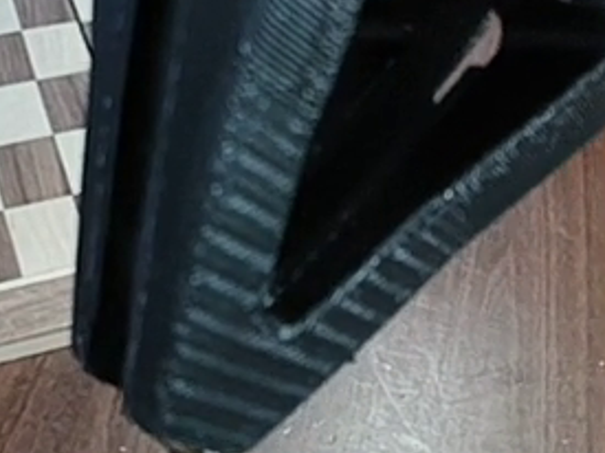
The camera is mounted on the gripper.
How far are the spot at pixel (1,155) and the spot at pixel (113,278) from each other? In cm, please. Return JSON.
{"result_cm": 23.9}
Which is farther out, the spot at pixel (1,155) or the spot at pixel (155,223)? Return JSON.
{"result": "spot at pixel (1,155)"}
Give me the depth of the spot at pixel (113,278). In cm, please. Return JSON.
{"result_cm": 8.0}
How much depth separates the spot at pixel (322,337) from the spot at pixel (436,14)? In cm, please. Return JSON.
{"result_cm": 2.3}
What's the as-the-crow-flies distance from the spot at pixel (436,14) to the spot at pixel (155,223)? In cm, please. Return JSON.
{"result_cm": 5.4}
